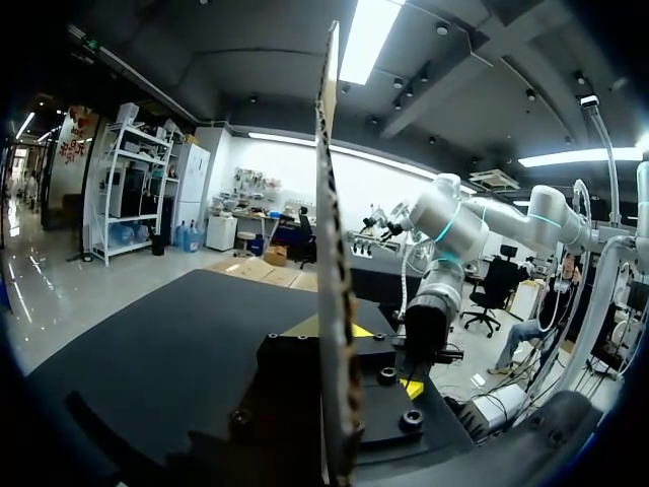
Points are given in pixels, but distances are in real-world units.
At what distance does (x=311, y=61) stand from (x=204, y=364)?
3596 mm

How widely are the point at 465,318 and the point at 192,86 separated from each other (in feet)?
19.537

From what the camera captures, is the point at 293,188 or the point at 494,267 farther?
the point at 293,188

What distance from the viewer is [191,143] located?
119.40 inches

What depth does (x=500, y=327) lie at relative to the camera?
2.126m

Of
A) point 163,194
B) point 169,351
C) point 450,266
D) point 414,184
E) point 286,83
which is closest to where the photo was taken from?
point 169,351

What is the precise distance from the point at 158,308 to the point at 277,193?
4.590 meters

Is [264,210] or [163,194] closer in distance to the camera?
[163,194]

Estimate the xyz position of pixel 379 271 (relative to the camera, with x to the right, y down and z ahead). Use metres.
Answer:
(0.330, 0.207, 1.288)

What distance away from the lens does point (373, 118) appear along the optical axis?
411.7 cm

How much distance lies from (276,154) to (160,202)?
2.886 meters

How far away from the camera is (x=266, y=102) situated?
406.0cm

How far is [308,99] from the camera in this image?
3.773m

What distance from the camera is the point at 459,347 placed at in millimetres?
1705

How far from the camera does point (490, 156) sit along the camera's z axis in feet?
12.632

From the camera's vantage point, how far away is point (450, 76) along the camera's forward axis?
1.617 meters

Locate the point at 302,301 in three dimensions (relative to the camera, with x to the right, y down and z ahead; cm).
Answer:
(-7.4, 19.9, 64.6)

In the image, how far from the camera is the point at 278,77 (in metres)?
2.974

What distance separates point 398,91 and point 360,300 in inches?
139.95

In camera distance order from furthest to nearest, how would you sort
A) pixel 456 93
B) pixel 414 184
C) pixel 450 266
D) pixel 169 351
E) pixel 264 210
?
1. pixel 414 184
2. pixel 264 210
3. pixel 456 93
4. pixel 450 266
5. pixel 169 351

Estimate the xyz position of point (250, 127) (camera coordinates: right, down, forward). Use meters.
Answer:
(-1.697, -2.490, 4.151)

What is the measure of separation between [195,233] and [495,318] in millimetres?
5197

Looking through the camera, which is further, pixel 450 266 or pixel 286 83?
pixel 286 83
